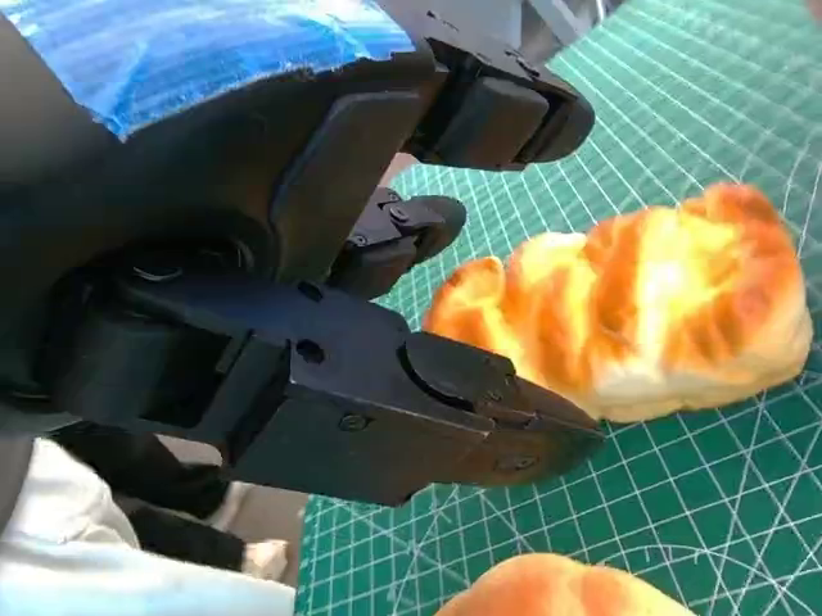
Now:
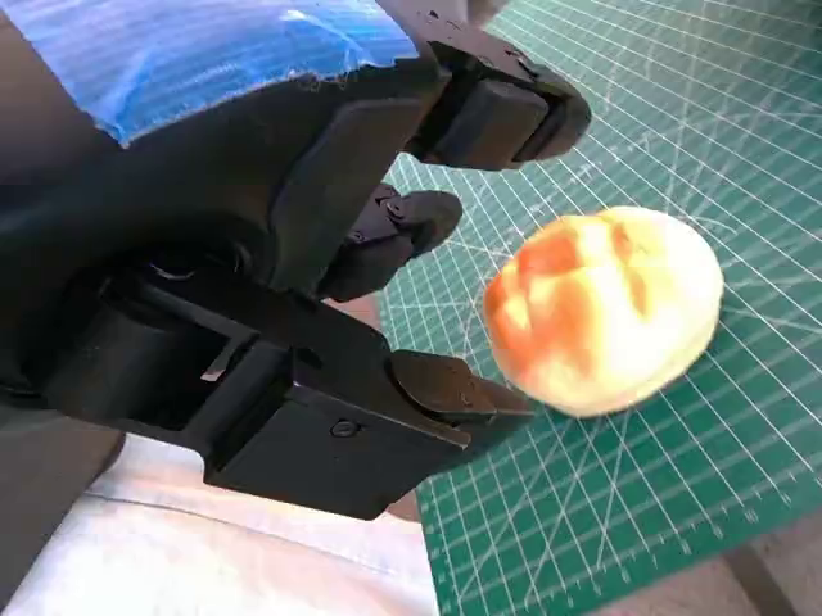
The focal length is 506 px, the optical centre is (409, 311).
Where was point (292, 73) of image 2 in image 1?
moved
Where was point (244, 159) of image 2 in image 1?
on the gripper
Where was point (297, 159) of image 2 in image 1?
on the gripper
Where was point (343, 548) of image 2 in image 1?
out of view
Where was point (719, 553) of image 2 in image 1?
out of view
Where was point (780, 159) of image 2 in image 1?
out of view
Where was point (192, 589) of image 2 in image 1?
out of view
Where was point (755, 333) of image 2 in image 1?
out of view
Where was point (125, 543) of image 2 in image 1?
out of view
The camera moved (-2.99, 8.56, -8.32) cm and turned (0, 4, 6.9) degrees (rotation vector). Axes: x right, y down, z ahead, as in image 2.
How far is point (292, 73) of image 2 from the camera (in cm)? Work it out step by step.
Match in image 1: it moved, so can't triangulate
Estimated depth ≈ 5.8 cm
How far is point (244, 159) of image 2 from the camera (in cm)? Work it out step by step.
Match in image 1: it moves with the camera, so can't triangulate
Estimated depth ≈ 6.1 cm
